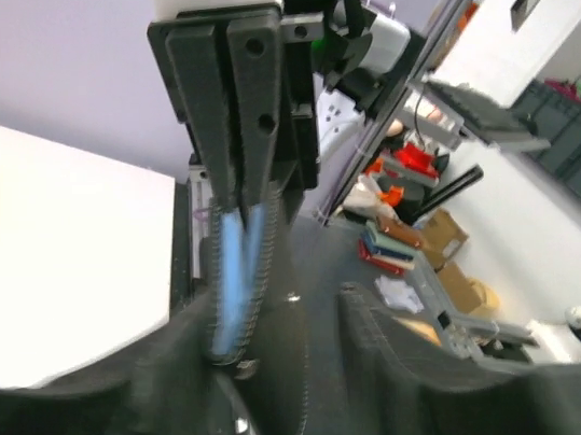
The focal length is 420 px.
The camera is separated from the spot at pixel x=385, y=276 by 35 in.
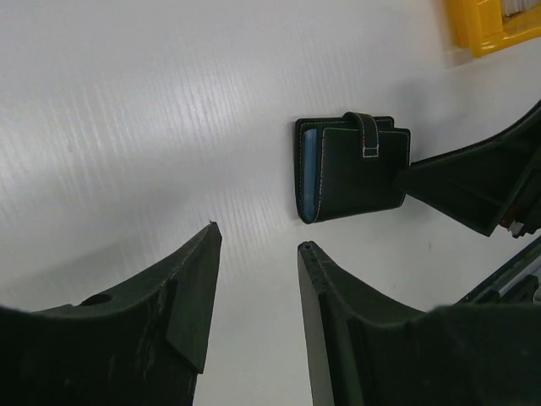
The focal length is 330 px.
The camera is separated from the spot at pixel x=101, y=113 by 7 in.
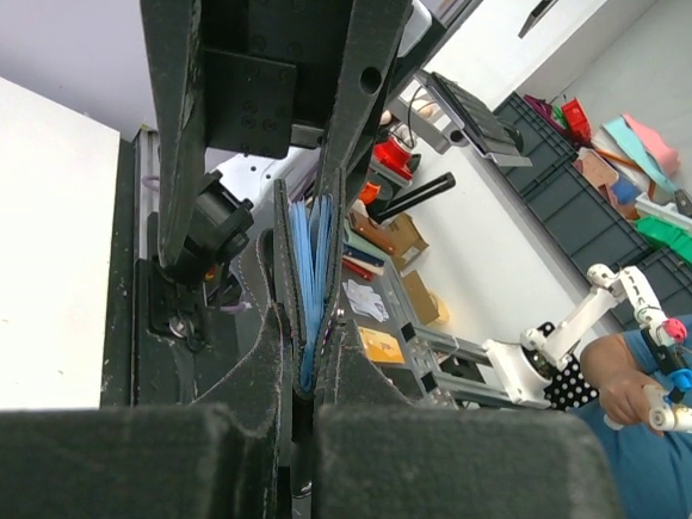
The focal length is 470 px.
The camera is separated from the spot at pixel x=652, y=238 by 81 in.
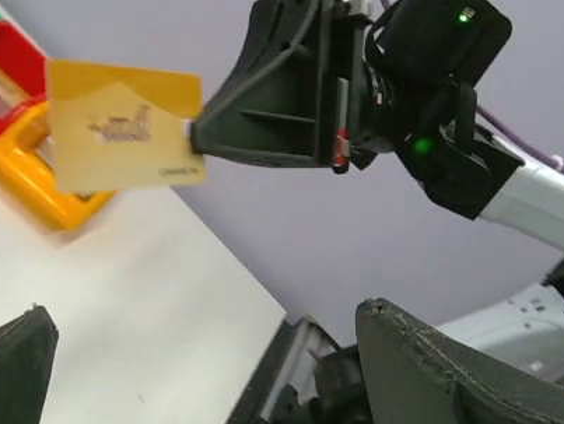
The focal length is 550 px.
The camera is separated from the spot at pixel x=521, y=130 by 31 in.
